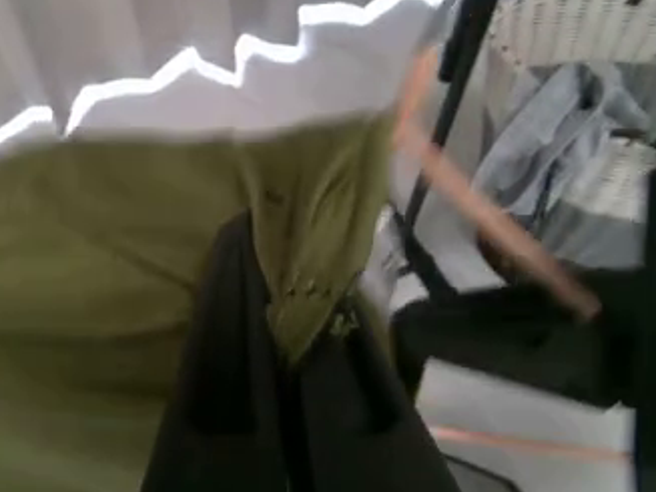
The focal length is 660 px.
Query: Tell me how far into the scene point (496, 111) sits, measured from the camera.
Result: 42.1 inches
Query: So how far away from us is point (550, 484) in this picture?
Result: 45.6 inches
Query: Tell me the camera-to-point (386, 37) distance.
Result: 65.7 inches
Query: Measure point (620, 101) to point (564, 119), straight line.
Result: 2.8 inches
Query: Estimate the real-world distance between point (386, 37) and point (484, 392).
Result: 36.0 inches
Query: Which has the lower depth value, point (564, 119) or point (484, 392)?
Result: point (564, 119)
